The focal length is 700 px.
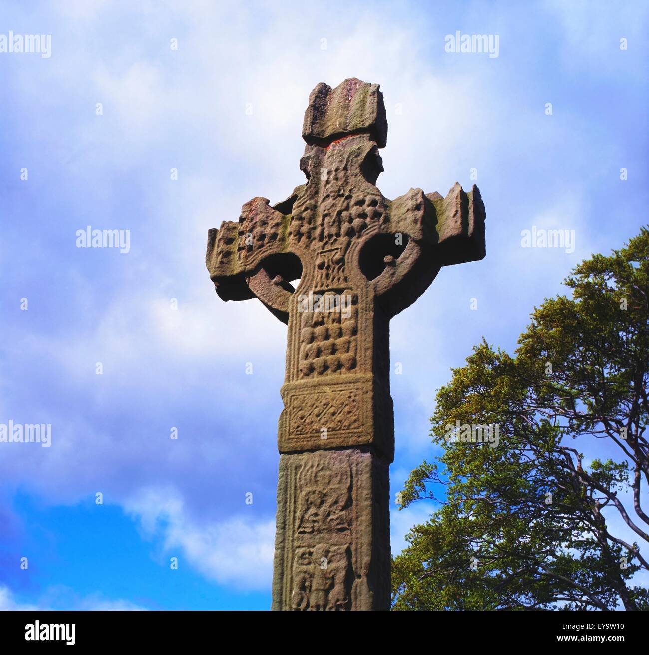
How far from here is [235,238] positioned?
5223 mm

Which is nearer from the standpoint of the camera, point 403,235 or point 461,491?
point 403,235

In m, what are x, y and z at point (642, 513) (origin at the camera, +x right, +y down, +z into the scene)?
(5.45, 3.19, 11.96)

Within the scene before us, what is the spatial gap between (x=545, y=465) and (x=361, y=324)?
31.1 feet

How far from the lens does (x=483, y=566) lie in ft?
40.7

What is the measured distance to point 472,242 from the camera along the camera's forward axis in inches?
175

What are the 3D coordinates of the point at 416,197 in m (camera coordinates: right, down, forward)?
(0.60, -0.85, 4.57)

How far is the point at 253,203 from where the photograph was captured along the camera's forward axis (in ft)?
17.1

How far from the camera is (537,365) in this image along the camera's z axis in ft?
42.9

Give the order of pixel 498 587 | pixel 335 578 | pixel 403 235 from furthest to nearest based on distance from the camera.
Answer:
pixel 498 587, pixel 403 235, pixel 335 578

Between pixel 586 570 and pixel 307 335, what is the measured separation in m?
9.94

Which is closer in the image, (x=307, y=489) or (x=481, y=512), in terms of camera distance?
(x=307, y=489)

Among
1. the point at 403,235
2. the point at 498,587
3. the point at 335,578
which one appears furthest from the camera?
the point at 498,587

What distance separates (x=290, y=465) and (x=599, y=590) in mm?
10064

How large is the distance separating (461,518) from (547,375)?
3.12m

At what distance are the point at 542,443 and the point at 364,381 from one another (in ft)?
31.6

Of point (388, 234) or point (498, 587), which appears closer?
point (388, 234)

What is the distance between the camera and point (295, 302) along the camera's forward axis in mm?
4664

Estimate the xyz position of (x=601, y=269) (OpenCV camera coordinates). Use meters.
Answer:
(5.00, -1.05, 12.59)

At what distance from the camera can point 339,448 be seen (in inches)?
162

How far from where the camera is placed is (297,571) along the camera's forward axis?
393 cm

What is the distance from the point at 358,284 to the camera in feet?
14.7

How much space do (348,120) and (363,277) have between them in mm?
1324
